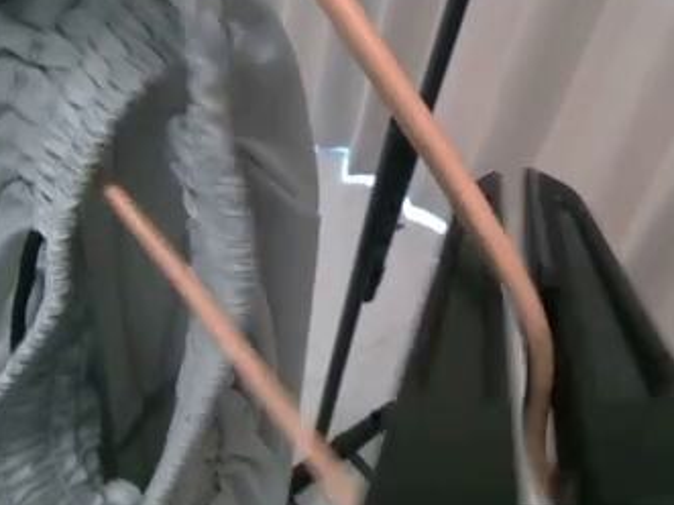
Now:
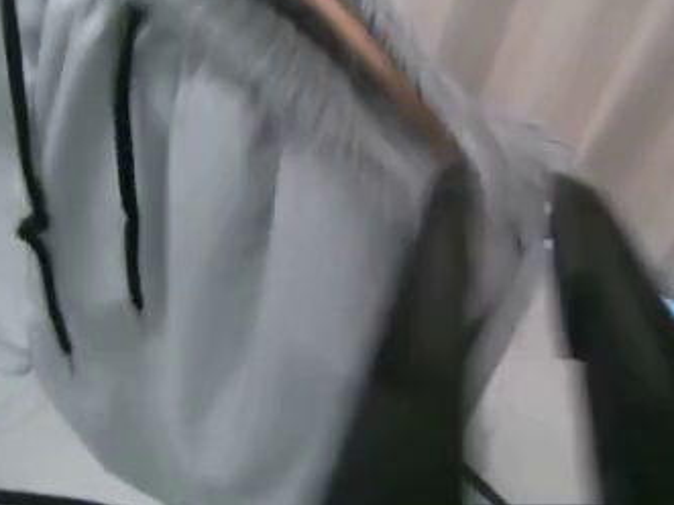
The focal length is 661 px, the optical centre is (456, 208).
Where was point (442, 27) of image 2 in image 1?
[471, 163]
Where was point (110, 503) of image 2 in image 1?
out of view
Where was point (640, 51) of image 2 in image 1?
[662, 192]
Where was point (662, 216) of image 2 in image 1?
out of view
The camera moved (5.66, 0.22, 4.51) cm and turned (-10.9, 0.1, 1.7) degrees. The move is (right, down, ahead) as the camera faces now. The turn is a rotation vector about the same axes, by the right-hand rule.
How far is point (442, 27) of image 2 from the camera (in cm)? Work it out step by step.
Same point in image 1: (471, 163)
Lens distortion: small
Corrected for the turn = (471, 163) rotated by (10.9, -0.1, -1.7) degrees = (467, 33)
Parallax in x = 467 − 442 = 25 px
Pixels from centre = 467 − 456 = 11 px
Depth = (focal length × move right − pixels from centre × move ahead) ÷ parallax = (661 × 5.66 − 11 × 4.51) ÷ 25 = (3741.26 − 49.61) ÷ 25 = 3691.65 ÷ 25 = 147.7 cm
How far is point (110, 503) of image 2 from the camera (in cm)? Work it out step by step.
Same point in image 1: out of view, so can't triangulate
Estimated depth ≈ 95.2 cm
